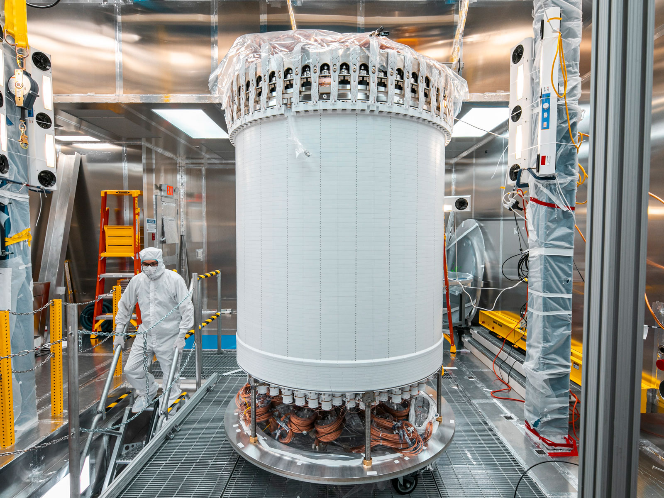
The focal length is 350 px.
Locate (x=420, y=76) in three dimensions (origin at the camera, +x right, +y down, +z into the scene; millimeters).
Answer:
(630, -1230, 2502)

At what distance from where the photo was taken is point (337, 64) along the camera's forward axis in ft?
7.69

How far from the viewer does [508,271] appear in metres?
6.02

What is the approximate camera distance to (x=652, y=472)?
301 cm

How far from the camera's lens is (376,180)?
2430mm

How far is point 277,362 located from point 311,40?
2360mm

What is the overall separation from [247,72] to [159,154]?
6010 millimetres

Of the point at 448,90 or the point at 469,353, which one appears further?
the point at 469,353

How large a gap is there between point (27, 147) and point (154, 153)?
3697mm

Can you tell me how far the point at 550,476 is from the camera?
288 centimetres

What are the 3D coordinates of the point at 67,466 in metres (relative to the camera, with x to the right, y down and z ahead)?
(-2.91, 2.40, 3.86)

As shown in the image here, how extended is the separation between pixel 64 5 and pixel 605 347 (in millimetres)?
7610

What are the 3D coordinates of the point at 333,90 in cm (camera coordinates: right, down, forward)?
(1, -106, 235)

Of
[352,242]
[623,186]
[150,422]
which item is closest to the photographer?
[623,186]

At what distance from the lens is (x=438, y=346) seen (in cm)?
293

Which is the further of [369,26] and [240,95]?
[369,26]

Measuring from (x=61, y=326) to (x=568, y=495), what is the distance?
5.09 metres

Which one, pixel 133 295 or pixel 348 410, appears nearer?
pixel 348 410

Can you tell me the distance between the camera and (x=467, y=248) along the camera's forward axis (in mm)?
7008

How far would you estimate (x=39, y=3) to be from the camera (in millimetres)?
5426

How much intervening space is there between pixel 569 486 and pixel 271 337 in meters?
2.62

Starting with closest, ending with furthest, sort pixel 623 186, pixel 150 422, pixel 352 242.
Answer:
pixel 623 186, pixel 352 242, pixel 150 422

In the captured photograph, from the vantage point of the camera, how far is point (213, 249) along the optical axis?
8.46m
